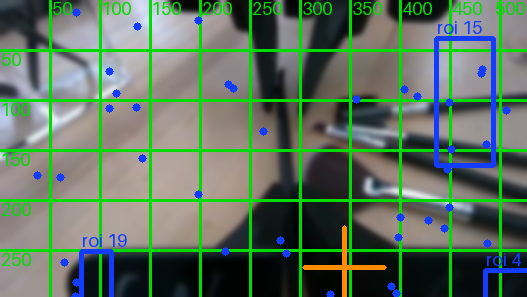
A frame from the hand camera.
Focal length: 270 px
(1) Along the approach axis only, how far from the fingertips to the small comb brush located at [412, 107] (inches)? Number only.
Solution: 2
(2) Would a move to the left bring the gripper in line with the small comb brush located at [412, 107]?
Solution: No
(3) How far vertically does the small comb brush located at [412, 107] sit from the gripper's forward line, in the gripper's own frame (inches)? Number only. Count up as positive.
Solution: 1
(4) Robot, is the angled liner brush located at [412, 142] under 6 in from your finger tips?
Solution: Yes
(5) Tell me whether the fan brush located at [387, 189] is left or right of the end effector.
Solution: right
